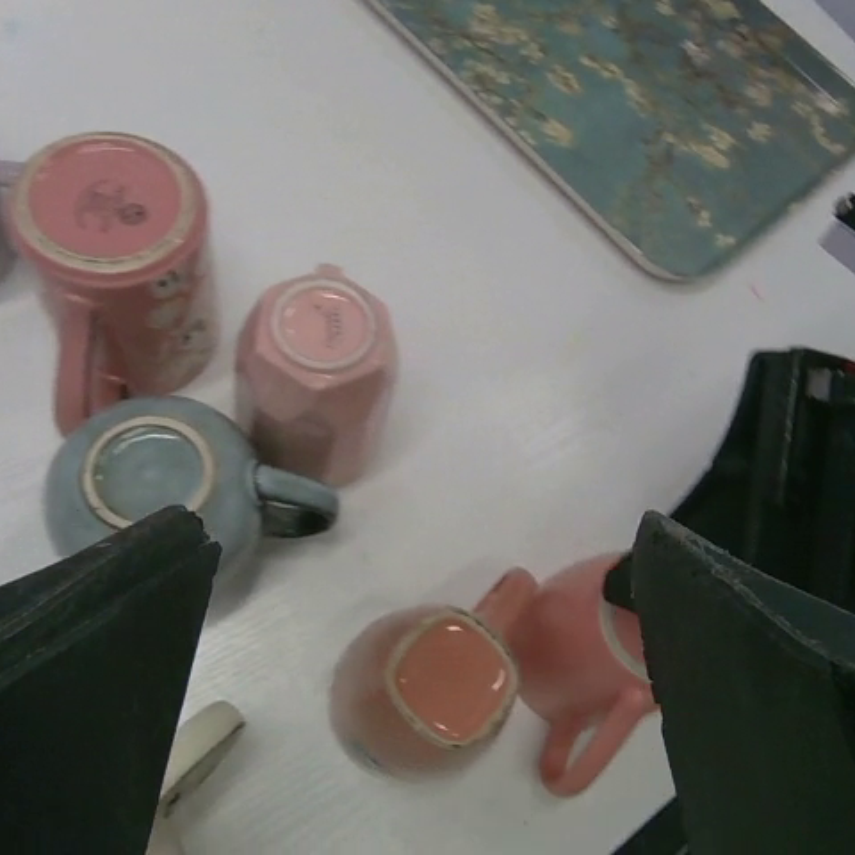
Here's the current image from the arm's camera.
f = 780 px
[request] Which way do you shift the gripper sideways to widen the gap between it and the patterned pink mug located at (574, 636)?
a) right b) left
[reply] b
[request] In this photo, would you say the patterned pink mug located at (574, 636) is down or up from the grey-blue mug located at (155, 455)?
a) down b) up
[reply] a
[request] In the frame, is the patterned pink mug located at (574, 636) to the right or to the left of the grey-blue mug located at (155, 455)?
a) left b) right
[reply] b
